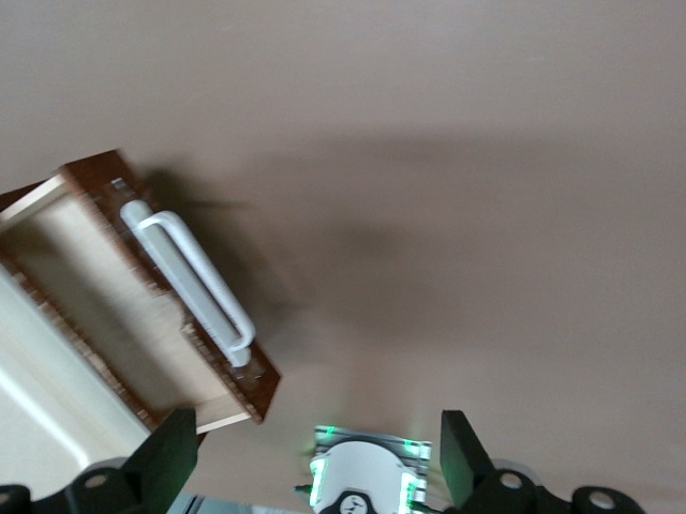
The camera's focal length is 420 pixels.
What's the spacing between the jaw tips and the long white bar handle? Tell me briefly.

296 millimeters from the fingertips.

